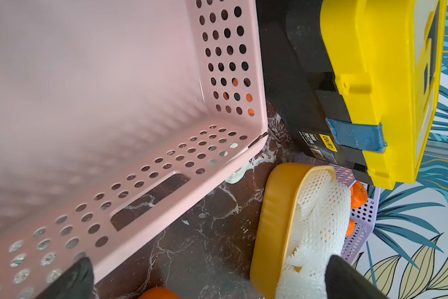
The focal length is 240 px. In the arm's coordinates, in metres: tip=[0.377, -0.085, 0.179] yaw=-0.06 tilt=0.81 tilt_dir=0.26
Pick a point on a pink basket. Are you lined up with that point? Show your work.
Pink basket: pixel (68, 78)
Spot straight below the gripper: (82, 163)
Error right in the picture ≈ -0.002 m
Error up in the picture ≈ 0.067 m
Picture right, in the arm's axes = (cos(yaw), sin(yaw)) = (cos(-0.06), sin(-0.06)) = (0.998, -0.060)
Picture up, in the arm's axes = (-sin(yaw), cos(yaw)) = (0.060, 0.998)
Move = error right × picture right + error up × picture up = -0.002 × (0.998, -0.060) + 0.067 × (0.060, 0.998) = (0.002, 0.067) m
Goal = tip + move = (0.377, -0.085) + (0.002, 0.067) = (0.379, -0.018) m
Distance to move = √(0.002² + 0.067²) = 0.067 m
Lined up (within 0.02 m)? 0.067 ≥ 0.02, so no
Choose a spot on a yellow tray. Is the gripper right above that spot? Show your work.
Yellow tray: pixel (287, 178)
Spot straight below the gripper: (82, 163)
Error right in the picture ≈ 0.283 m
Error up in the picture ≈ -0.085 m
Picture right, in the arm's axes = (cos(yaw), sin(yaw)) = (cos(-0.06), sin(-0.06)) = (0.998, -0.060)
Picture up, in the arm's axes = (-sin(yaw), cos(yaw)) = (0.060, 0.998)
Move = error right × picture right + error up × picture up = 0.283 × (0.998, -0.060) + (-0.085) × (0.060, 0.998) = (0.277, -0.102) m
Goal = tip + move = (0.377, -0.085) + (0.277, -0.102) = (0.654, -0.187) m
Distance to move = √(0.277² + (-0.102)²) = 0.295 m
Lined up (within 0.02 m)? 0.295 ≥ 0.02, so no
